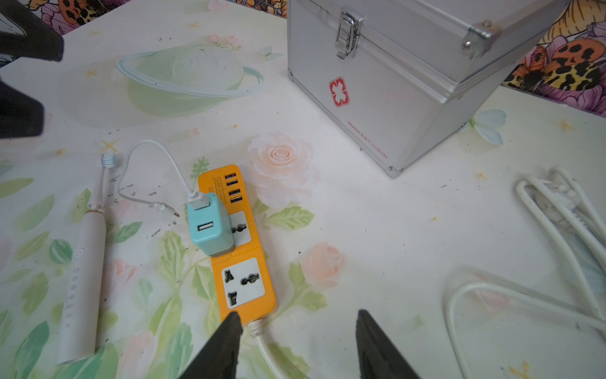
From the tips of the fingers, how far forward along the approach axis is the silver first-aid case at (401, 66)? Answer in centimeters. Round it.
Around 17 cm
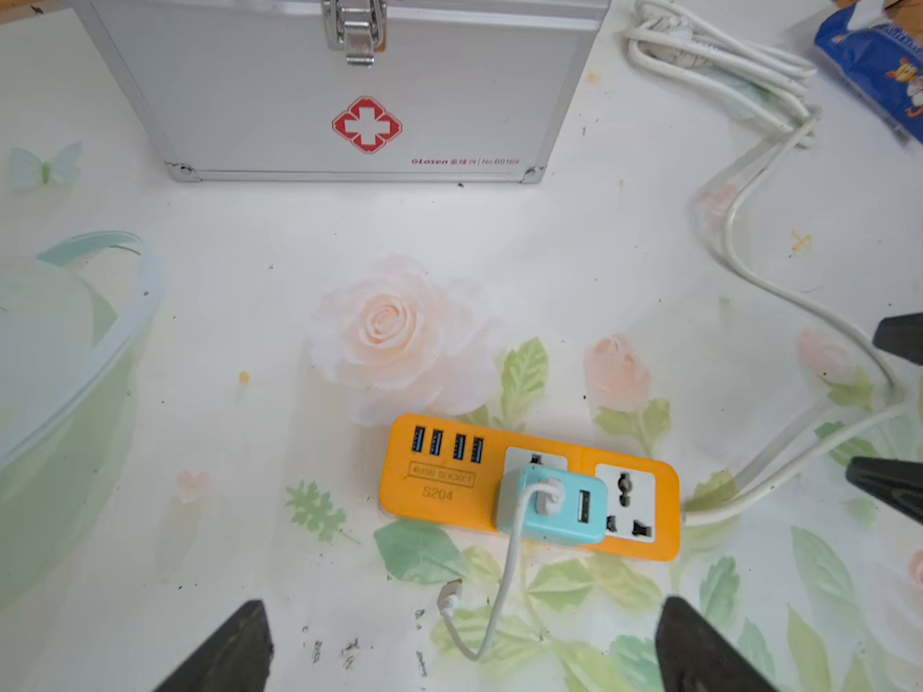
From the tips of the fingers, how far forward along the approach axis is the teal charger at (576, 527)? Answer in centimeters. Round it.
Around 8 cm
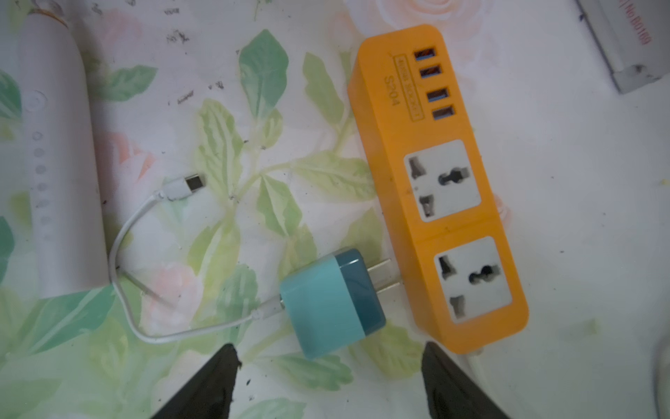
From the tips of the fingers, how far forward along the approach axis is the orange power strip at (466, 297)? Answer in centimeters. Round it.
Around 2 cm
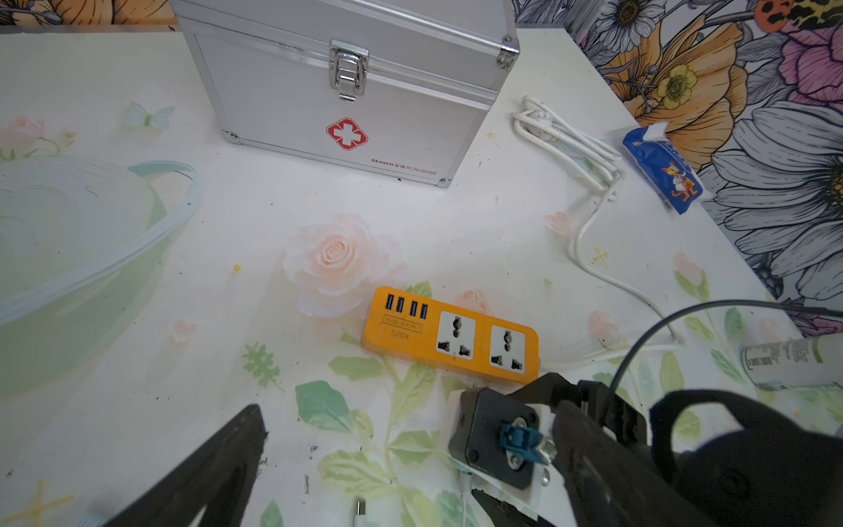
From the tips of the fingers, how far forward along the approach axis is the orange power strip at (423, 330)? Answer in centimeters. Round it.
Around 14 cm
